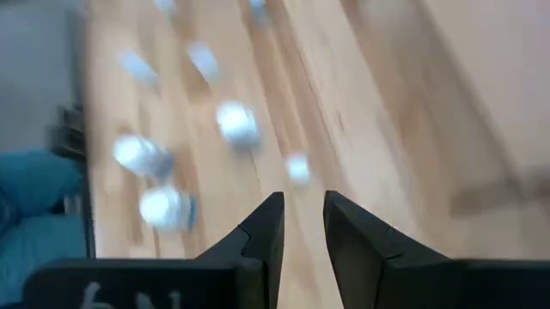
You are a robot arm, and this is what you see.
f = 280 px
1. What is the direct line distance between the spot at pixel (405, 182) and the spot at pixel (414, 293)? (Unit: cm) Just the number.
37.6
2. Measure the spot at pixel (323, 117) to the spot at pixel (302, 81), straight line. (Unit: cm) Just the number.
7.1
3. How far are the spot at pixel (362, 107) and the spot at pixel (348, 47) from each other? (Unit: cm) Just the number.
11.1
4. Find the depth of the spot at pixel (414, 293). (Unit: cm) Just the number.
4.8
